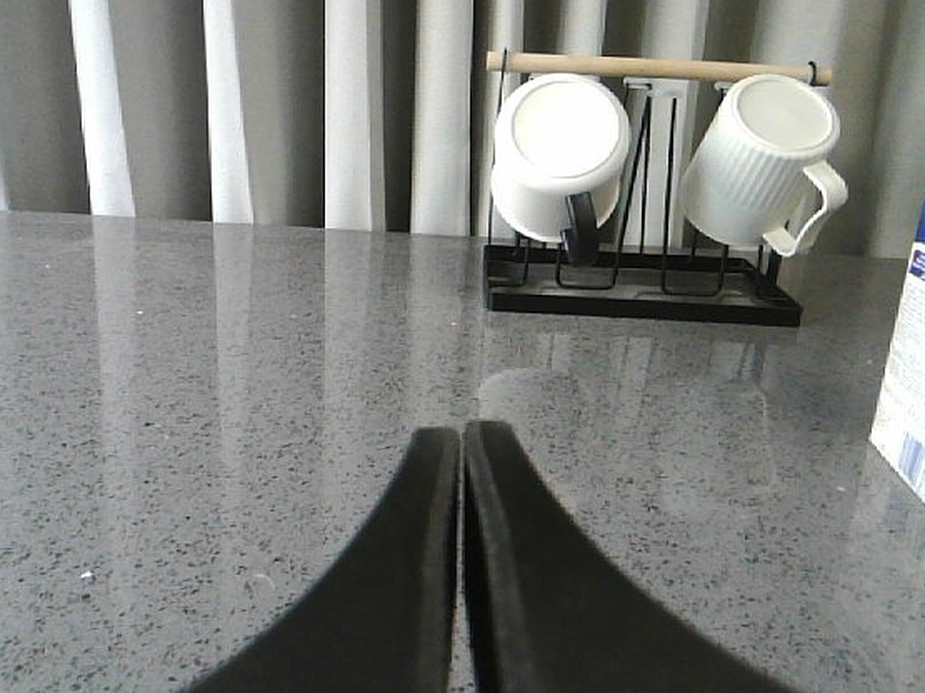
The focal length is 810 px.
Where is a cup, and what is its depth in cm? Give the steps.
Position in the image: (765, 145)
Opposite edges: (734, 244), (814, 92)
Span in the image = √((814 − 734)² + (244 − 92)²) = 172 px
True span ≈ 11.2 cm
Depth = focal length × true span / span in the image = 810 × 11.2 / 172 = 52.7 cm
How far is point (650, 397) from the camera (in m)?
0.457
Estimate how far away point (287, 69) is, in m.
0.748
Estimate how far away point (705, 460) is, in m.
0.394
